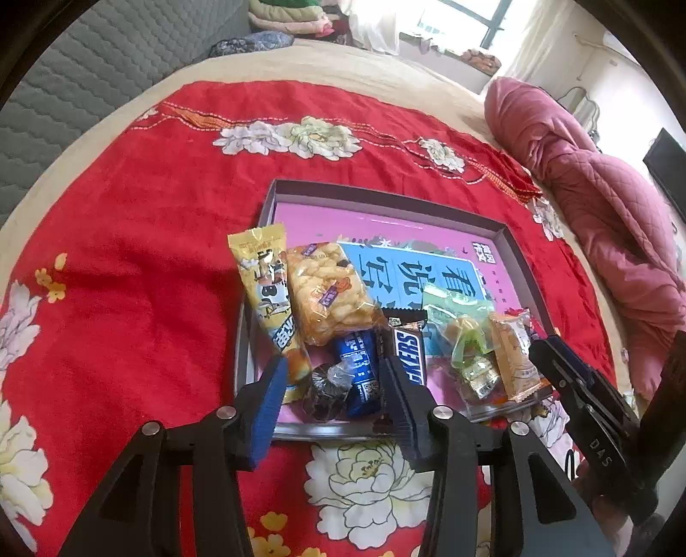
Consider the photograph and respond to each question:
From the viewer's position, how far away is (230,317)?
0.604ft

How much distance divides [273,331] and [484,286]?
0.769 feet

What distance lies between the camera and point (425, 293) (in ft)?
0.78

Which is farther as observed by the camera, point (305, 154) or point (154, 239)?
point (305, 154)

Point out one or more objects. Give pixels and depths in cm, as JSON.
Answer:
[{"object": "box", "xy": [388, 198], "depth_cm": 26.8}, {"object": "small dark candy", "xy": [325, 388], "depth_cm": 14.4}, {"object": "yellow packet", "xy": [268, 279], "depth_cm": 16.2}, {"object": "blue packet", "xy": [359, 366], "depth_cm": 16.8}]

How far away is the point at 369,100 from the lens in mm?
459

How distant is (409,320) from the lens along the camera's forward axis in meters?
0.17

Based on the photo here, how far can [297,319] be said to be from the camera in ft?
0.53

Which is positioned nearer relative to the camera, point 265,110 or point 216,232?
point 216,232

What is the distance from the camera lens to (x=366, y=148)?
1.114 feet

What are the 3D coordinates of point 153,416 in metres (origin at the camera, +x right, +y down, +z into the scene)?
(-0.114, 0.076, 0.122)

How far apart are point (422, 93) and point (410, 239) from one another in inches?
30.45

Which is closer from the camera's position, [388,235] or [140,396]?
[140,396]

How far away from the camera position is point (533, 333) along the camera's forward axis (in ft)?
0.71

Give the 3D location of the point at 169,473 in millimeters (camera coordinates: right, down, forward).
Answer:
(-48, 51, 51)

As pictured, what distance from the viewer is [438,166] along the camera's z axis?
1.224 ft

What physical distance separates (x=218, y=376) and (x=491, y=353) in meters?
0.21

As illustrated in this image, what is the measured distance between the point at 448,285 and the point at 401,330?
0.12 metres
